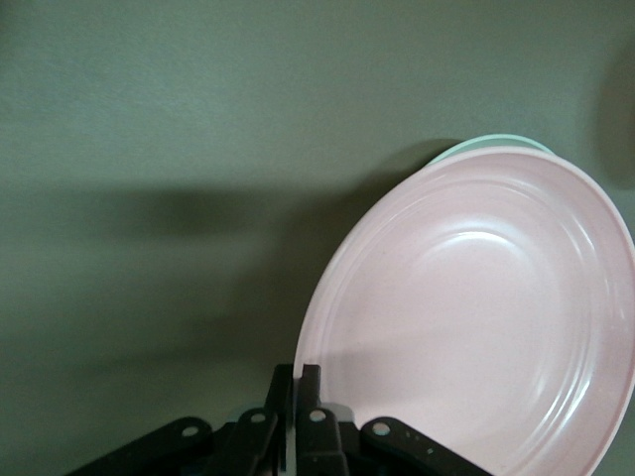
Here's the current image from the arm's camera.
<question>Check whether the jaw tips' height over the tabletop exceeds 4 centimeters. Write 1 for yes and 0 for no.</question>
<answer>1</answer>
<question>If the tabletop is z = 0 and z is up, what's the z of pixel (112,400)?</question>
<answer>about 0.0 centimeters</answer>
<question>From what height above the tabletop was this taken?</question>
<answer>about 23.4 centimeters</answer>
